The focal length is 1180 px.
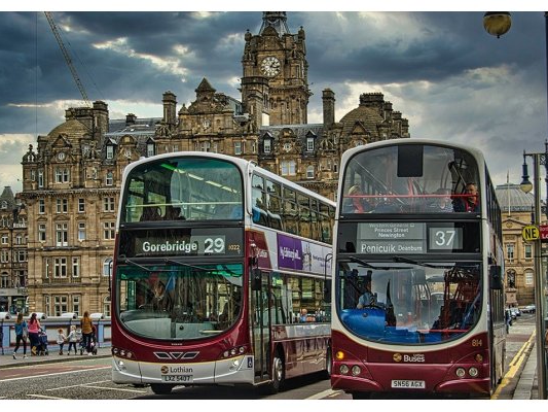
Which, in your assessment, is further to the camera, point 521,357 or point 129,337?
point 521,357

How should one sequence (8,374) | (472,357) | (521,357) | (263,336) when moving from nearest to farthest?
(472,357), (263,336), (8,374), (521,357)

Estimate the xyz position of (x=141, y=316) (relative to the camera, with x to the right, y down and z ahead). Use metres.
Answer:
(-2.25, 1.88, 20.04)

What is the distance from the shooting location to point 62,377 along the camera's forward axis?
28.2 m

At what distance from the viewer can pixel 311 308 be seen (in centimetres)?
2517

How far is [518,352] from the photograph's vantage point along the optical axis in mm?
40766

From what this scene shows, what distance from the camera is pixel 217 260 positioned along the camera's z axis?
65.5ft

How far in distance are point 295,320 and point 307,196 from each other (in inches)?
118

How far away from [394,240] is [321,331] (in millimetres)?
8322

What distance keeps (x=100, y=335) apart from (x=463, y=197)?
36666 mm

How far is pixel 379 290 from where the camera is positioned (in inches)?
718

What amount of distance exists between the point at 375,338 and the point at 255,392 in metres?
4.70

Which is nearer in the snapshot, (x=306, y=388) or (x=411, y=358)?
(x=411, y=358)

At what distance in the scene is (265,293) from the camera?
21.5 metres

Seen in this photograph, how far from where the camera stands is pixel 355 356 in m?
18.2

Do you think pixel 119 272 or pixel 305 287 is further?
pixel 305 287

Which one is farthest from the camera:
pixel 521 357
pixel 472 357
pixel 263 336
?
pixel 521 357

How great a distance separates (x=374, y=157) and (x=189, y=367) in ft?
15.3

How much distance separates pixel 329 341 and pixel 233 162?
801 centimetres

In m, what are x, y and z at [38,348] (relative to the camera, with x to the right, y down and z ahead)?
(-8.72, 5.27, 43.64)

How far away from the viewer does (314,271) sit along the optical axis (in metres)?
25.5

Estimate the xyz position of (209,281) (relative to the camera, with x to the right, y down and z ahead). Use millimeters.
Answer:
(-1096, 1279, 19988)

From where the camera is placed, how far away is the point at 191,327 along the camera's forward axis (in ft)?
65.4
